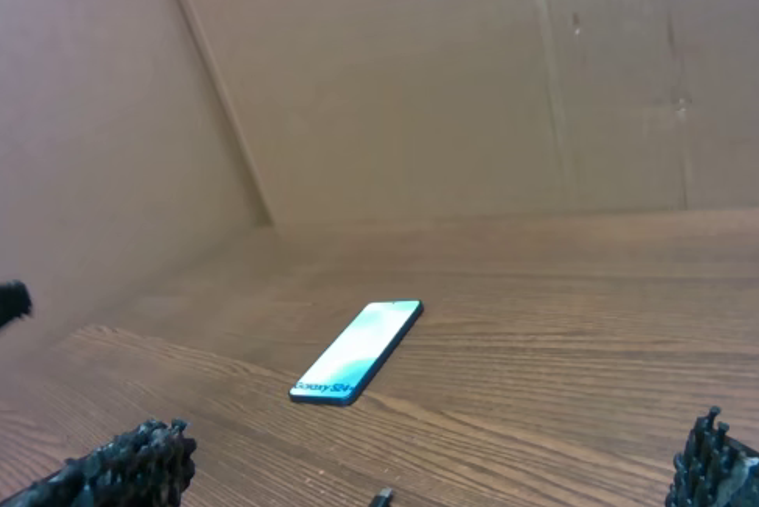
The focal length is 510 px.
distance, fingertips to the phone = 38.6 cm.
